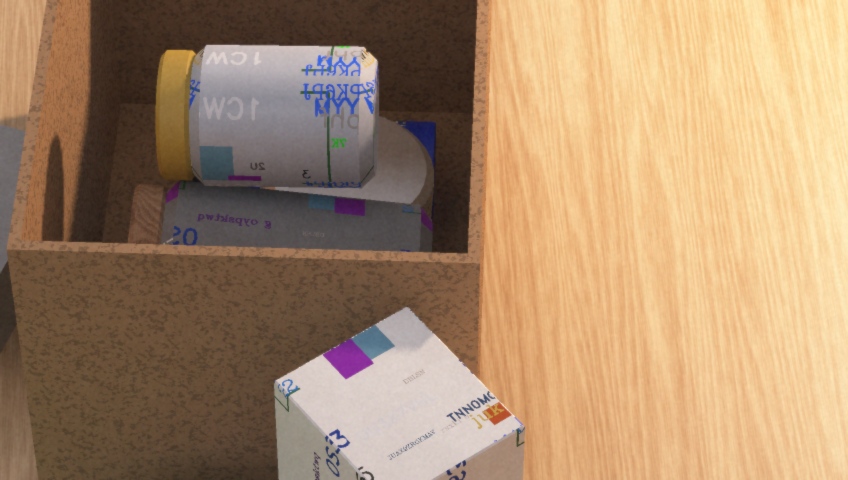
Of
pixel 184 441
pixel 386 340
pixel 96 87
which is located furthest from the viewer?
pixel 96 87

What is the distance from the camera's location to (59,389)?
1.481 m

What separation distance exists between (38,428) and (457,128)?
34.9cm

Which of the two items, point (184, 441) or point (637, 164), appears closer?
point (184, 441)

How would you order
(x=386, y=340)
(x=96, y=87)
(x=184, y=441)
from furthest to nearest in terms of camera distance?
(x=96, y=87) → (x=184, y=441) → (x=386, y=340)

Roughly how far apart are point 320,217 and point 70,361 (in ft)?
0.438

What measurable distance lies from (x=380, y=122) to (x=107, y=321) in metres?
0.253

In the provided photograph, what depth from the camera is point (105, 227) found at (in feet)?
5.613

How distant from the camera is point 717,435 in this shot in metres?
1.626

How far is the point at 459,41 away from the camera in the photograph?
172.5 centimetres

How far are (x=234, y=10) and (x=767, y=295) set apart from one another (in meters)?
0.309

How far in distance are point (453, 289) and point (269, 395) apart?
11.1 cm

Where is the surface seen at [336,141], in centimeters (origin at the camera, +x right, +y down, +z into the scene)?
(-3.9, -4.4, 148.9)

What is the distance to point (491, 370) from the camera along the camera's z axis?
165.2cm

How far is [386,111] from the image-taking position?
5.793ft

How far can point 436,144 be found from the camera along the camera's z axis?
1.750 m

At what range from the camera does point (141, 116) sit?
1.763 metres

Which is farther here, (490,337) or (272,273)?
(490,337)

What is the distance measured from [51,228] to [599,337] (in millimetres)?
304

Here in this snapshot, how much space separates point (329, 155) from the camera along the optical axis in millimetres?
1492

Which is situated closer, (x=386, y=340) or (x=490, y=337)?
(x=386, y=340)

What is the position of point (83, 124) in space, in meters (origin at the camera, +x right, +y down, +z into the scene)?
(-0.165, -0.056, 1.615)

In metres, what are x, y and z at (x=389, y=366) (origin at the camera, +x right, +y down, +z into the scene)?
(-0.014, 0.053, 1.390)
